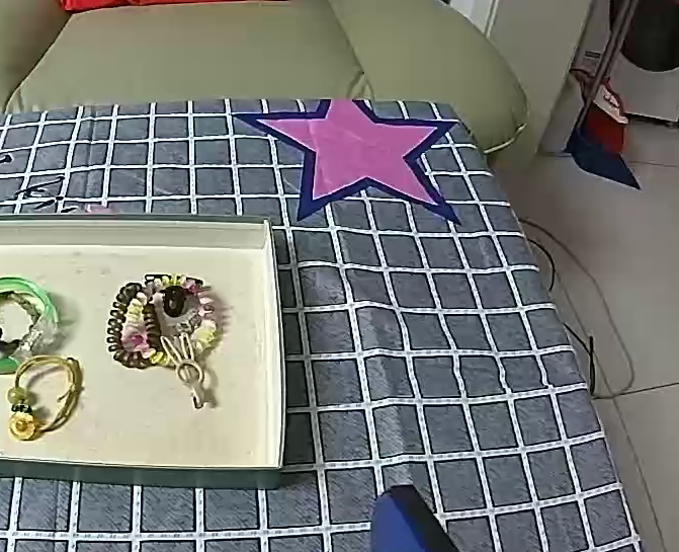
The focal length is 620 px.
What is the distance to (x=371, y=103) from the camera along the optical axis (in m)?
0.692

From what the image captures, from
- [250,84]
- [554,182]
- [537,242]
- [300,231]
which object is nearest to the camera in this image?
[300,231]

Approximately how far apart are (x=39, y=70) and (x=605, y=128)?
4.735 ft

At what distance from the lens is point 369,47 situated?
941 millimetres

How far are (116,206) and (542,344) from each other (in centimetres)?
38.4

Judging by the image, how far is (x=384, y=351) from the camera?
1.519 ft

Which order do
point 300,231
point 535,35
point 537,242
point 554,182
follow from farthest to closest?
1. point 554,182
2. point 537,242
3. point 535,35
4. point 300,231

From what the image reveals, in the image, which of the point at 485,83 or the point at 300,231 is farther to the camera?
the point at 485,83

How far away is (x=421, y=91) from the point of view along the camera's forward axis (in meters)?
0.850

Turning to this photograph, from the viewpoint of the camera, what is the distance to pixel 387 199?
58.6cm

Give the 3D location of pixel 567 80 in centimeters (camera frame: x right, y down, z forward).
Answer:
(63.5, -51.7, 154.2)

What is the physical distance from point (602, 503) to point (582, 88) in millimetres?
1458

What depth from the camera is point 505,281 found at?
54.6cm

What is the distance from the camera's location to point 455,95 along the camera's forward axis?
84.7 cm

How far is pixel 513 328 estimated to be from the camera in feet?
1.678

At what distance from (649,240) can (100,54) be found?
1450 mm

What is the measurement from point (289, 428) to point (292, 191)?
0.236 m

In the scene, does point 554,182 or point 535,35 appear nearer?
point 535,35

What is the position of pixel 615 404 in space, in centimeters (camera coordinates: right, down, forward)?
(60.1, 24.8, 121.3)

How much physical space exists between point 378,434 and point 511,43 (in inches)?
45.91

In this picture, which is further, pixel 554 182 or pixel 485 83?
pixel 554 182

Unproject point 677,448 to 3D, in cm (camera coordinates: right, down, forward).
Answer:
(76.0, 33.5, 117.6)

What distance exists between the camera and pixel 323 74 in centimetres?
88.3
